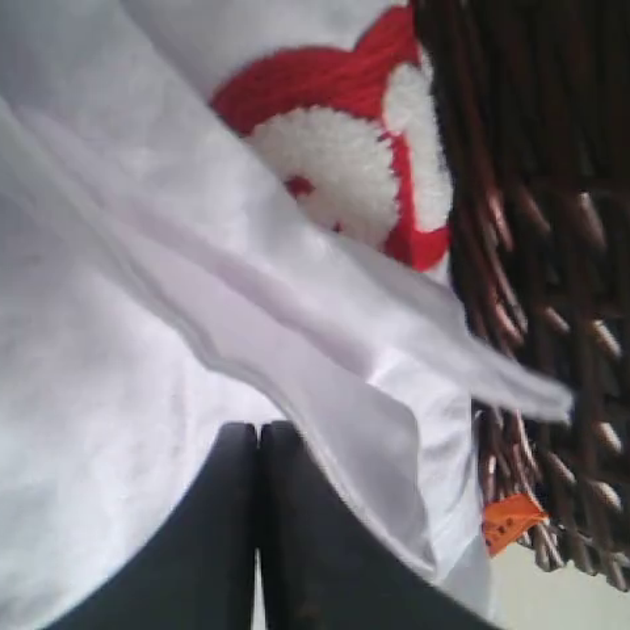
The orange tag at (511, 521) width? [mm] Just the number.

16

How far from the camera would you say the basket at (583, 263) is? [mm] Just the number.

182

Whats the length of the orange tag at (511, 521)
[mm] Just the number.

24

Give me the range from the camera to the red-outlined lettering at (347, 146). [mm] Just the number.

157

